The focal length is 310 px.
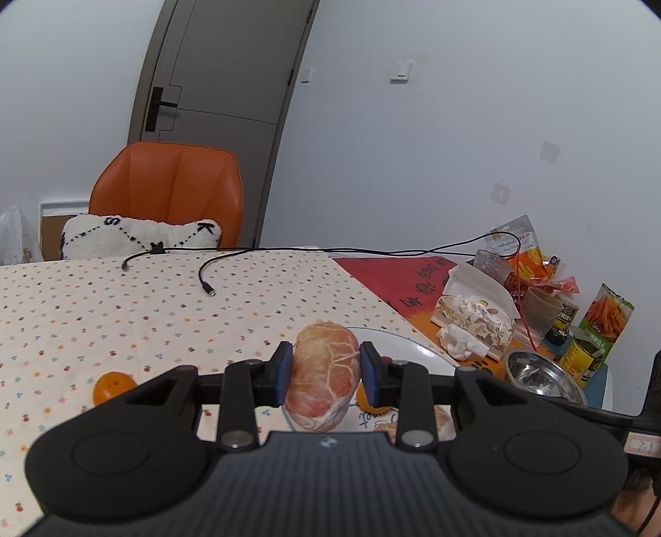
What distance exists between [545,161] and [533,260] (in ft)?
0.939

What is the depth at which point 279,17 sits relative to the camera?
128.9 centimetres

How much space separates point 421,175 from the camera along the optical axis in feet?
3.266

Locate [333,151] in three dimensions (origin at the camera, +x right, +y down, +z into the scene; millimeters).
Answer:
(23, -576, 1346)

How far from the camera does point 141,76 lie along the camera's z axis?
1071mm

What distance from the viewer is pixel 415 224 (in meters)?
1.033

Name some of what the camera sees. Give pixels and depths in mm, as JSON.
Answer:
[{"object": "peeled pomelo segment", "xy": [324, 371], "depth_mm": 130}, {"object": "matt cloth tablecloth", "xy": [124, 297], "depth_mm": 339}]

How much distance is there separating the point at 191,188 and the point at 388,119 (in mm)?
779

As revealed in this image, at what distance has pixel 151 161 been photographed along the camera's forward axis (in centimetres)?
76.0

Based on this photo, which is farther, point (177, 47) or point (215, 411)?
point (177, 47)

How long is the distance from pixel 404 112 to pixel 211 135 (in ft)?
3.409

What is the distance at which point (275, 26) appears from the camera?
1316 millimetres

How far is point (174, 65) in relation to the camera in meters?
1.144

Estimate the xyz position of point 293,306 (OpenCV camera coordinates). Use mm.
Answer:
(-51, 43, 436)

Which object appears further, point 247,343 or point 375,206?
point 375,206

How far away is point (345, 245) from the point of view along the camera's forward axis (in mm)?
1328

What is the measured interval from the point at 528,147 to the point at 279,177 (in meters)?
1.378

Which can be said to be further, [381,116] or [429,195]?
[381,116]
